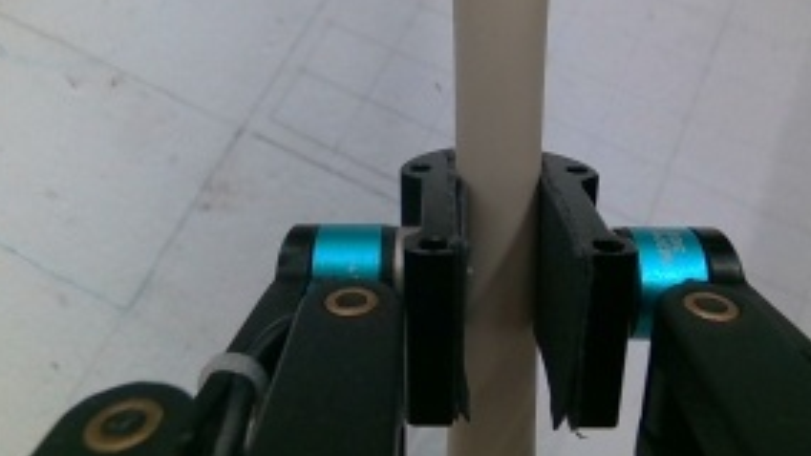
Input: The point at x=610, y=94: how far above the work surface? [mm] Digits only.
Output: 0
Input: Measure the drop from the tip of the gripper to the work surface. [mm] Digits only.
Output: 71
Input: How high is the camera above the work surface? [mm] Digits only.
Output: 181
